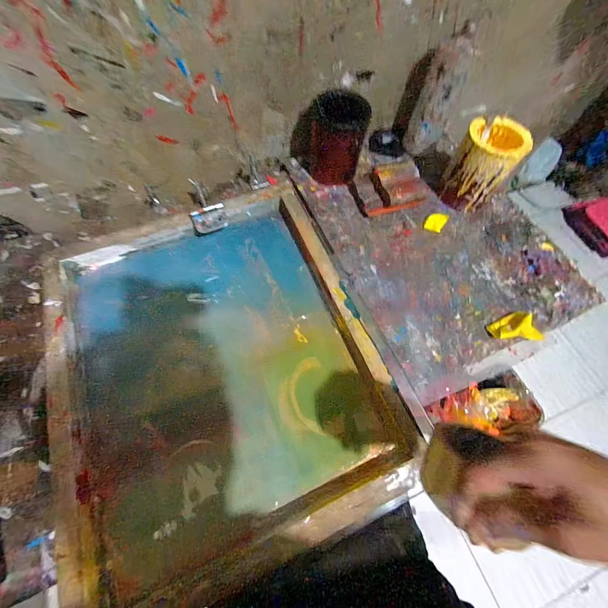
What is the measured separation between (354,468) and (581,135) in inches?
65.11

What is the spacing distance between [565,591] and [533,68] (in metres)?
1.413

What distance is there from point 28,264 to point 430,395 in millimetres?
747

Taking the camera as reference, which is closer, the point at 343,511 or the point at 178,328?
the point at 343,511

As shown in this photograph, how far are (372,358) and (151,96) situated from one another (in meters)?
0.549

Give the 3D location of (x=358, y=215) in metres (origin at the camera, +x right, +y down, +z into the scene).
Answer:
(0.113, -0.184, 0.595)

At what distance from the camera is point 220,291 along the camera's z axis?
1.670 feet

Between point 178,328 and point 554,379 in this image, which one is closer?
point 178,328

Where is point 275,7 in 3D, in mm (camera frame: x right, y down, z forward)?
(-43, -441, 426)

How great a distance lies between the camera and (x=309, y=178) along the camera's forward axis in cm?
63.2

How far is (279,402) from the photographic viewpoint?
1.458ft

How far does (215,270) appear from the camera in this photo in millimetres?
527

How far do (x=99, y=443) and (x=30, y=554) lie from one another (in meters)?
0.137

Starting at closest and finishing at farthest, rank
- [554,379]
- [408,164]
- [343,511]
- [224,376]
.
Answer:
[343,511], [224,376], [408,164], [554,379]

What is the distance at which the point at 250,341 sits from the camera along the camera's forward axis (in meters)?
0.477

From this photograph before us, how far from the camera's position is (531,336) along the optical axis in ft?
1.598

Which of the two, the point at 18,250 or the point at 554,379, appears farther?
the point at 554,379

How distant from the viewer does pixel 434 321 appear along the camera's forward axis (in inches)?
19.83

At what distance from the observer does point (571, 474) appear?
0.607 ft

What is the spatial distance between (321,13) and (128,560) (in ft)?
2.656

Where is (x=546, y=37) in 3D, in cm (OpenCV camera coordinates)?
(52.1, -57.2, 61.6)

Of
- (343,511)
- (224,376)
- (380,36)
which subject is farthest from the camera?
(380,36)

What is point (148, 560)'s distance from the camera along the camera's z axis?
346 millimetres
